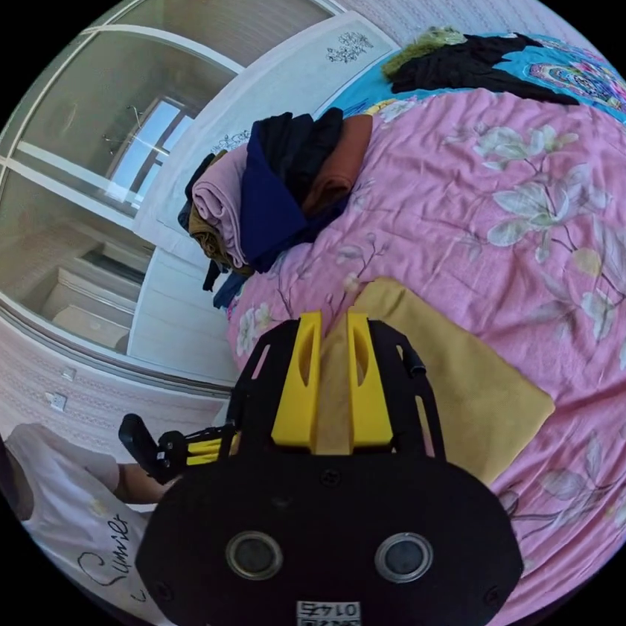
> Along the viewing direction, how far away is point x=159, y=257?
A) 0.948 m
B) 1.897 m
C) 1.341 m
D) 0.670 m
A)
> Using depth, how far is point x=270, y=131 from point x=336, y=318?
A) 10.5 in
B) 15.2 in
B)
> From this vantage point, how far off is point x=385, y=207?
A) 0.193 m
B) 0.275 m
B)
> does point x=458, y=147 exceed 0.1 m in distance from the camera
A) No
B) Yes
B)
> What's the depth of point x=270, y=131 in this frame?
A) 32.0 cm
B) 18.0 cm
A)
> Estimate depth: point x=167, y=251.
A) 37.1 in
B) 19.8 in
A)
